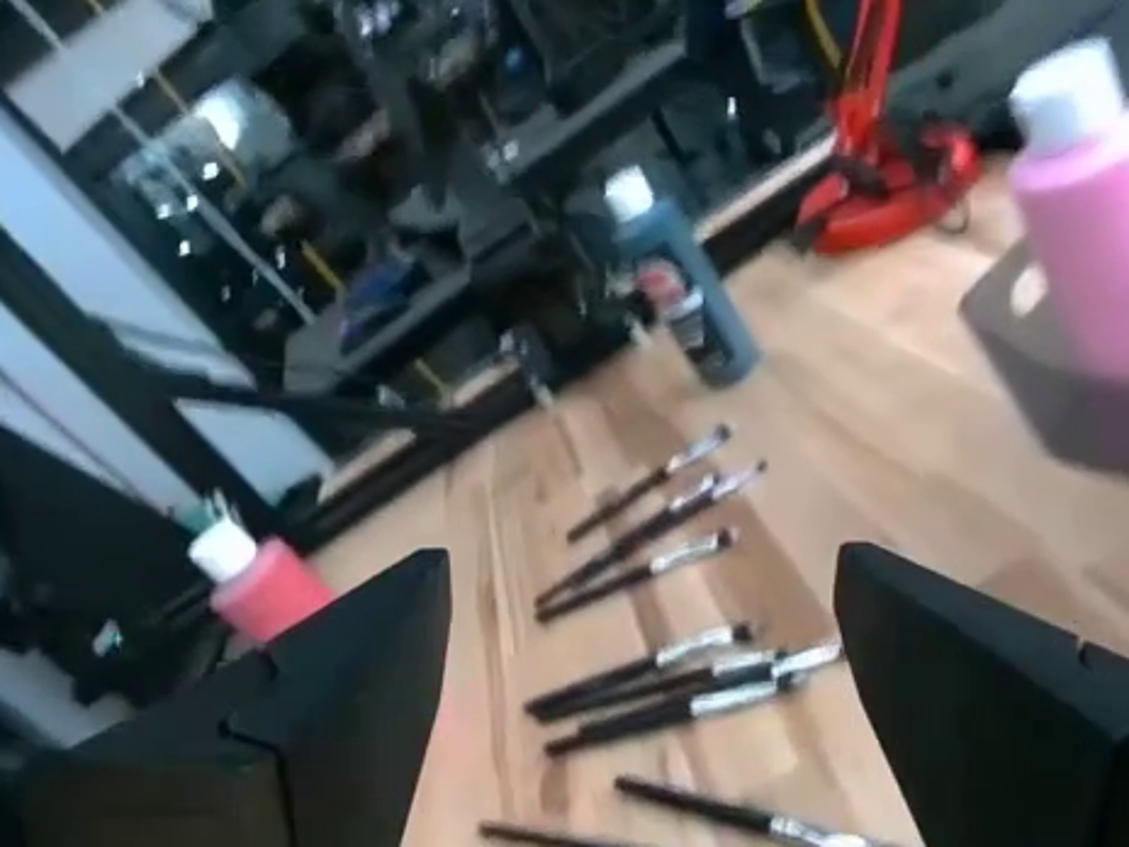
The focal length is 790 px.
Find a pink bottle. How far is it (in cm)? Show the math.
Location: (271, 592)
Opposite edges: (219, 613), (286, 546)
Size in the image = sqrt((286 - 219)^2 + (613 - 546)^2) = 95 px
True size: about 4.9 cm
Depth = focal length * true size / size in the image = 790 * 4.9 / 95 = 40.7 cm
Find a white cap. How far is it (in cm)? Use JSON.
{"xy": [1066, 96], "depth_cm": 25.9}
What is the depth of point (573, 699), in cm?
40.9
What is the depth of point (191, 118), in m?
3.378
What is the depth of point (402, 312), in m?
1.144
